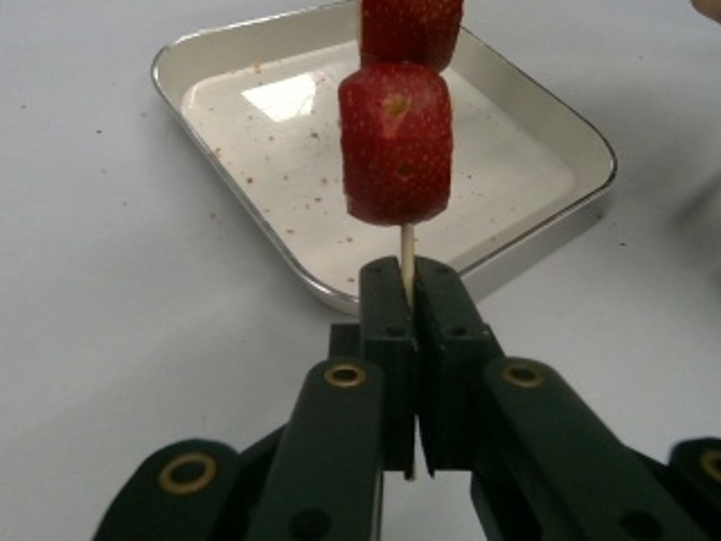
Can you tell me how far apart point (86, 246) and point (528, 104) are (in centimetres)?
19.3

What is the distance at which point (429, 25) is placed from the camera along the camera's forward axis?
0.082 meters

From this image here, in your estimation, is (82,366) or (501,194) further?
(501,194)

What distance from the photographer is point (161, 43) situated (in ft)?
0.740

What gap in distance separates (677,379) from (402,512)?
106 mm

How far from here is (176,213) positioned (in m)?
0.170

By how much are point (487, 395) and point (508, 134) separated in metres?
0.183

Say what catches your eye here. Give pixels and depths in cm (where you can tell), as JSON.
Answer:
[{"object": "white tray", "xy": [215, 50], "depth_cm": 20.8}, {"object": "thin wooden skewer", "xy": [408, 240]}]

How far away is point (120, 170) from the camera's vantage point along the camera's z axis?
0.177 metres

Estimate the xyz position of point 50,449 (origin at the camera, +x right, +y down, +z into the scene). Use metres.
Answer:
(-0.078, 0.045, 0.121)

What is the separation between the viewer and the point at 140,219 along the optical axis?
0.544 feet

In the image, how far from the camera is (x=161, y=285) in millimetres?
153

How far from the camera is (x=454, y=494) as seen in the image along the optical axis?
5.15 inches

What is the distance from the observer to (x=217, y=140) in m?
0.190

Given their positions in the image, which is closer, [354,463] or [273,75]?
[354,463]

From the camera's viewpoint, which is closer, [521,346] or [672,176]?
[521,346]

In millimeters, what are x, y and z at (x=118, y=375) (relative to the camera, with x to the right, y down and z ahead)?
(-67, 29, 134)

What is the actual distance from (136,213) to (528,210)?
0.148 meters
